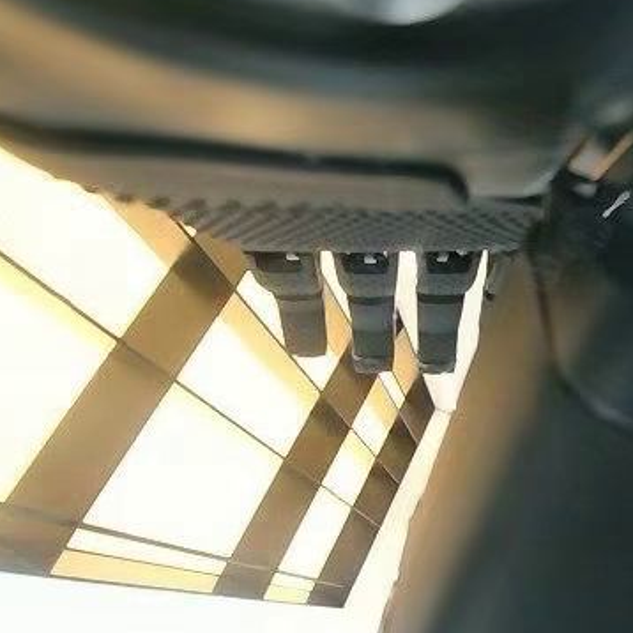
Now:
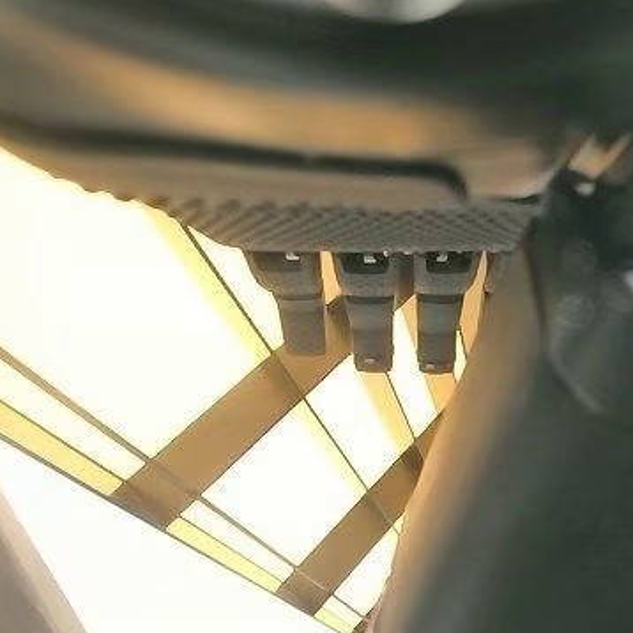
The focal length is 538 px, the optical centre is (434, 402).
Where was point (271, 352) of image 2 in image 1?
[115, 339]
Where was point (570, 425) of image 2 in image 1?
on the gripper
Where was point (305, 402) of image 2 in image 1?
[177, 385]
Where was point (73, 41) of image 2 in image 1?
on the gripper
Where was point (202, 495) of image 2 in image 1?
[88, 521]
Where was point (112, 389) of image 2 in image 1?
out of view
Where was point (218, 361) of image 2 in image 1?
[49, 366]
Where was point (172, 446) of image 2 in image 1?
[27, 479]
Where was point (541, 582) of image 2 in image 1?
on the gripper
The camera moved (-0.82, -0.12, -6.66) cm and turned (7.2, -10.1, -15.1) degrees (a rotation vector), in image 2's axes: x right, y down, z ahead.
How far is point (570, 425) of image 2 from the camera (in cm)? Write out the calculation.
Match in image 1: it moves with the camera, so can't triangulate
Depth by eye ≈ 5.6 cm
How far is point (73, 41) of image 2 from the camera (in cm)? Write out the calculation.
Match in image 1: it moves with the camera, so can't triangulate
Depth by eye ≈ 4.4 cm
